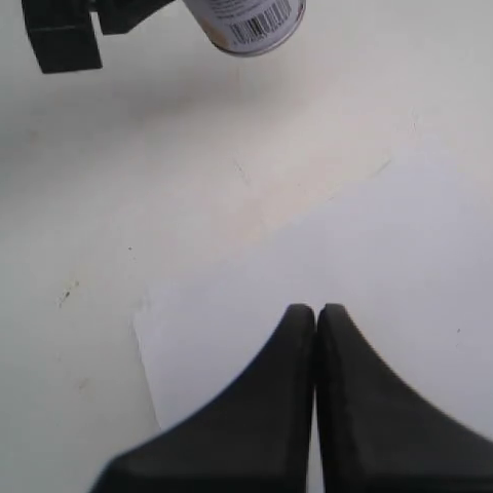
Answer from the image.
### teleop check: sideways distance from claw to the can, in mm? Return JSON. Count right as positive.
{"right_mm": -33}

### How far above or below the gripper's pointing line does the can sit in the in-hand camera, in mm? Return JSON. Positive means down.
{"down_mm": -77}

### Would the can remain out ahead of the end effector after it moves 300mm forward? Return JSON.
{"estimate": false}

